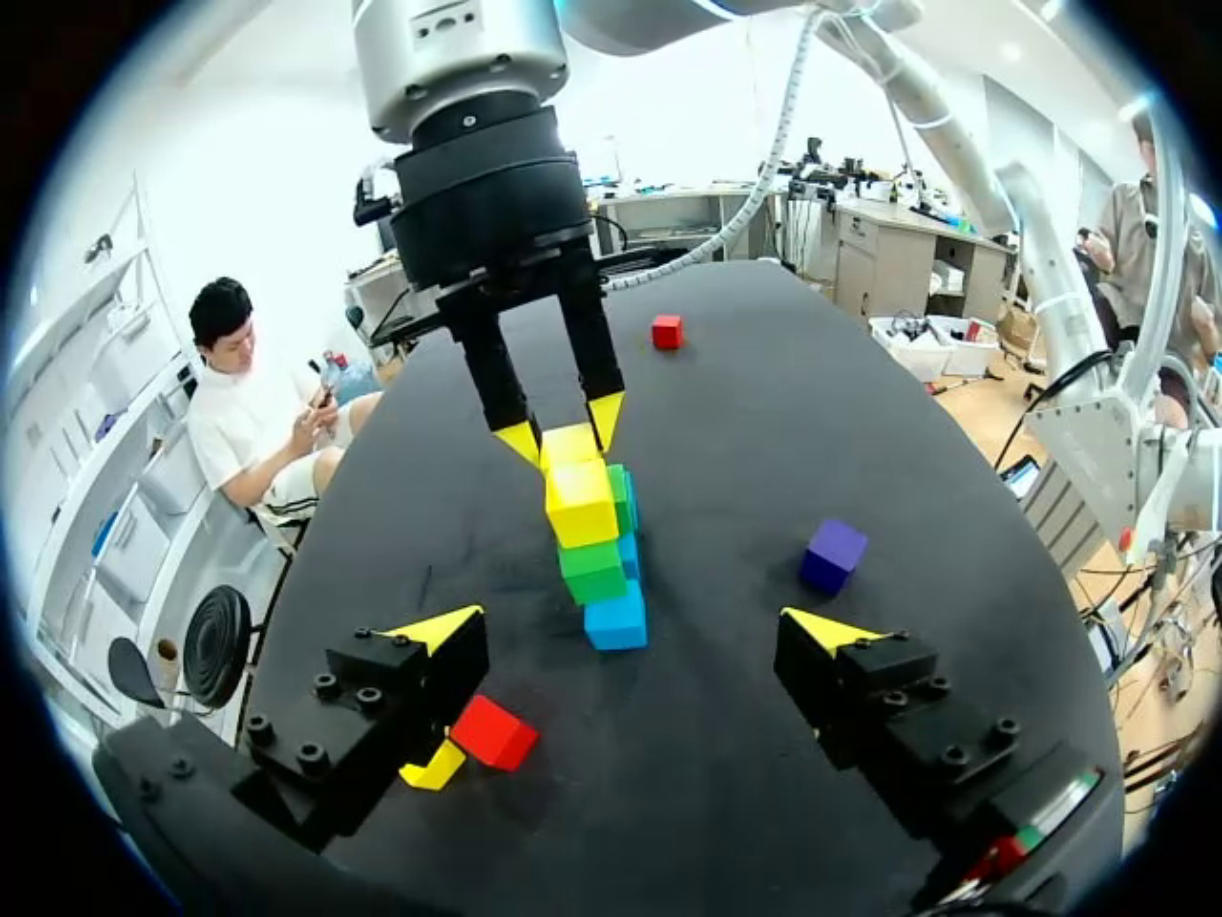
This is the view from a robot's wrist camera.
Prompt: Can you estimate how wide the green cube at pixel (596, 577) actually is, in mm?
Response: around 30 mm

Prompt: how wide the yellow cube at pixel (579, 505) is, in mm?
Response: around 32 mm

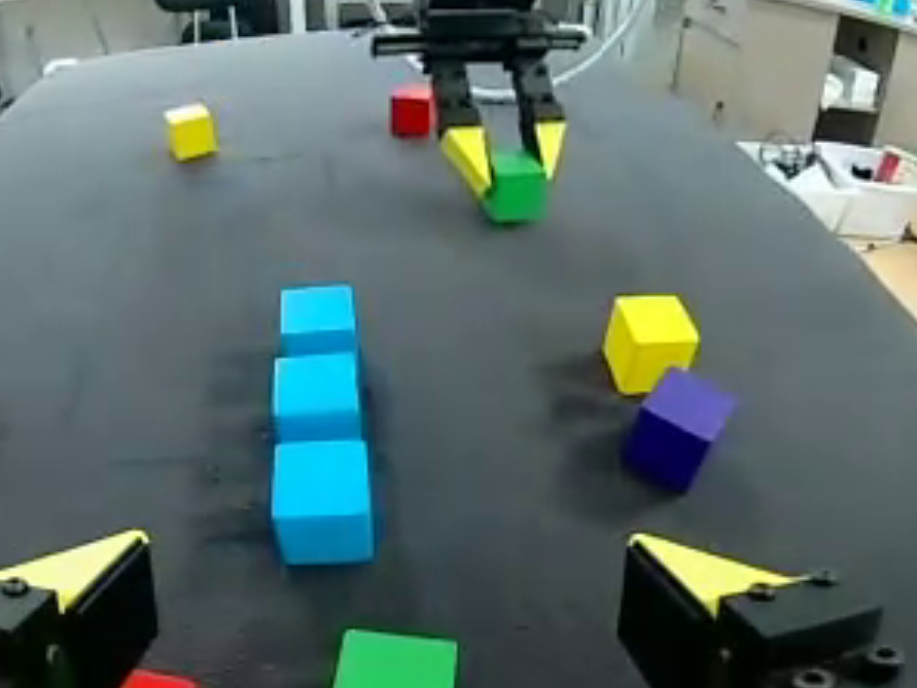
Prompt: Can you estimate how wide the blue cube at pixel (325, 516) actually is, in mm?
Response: around 31 mm

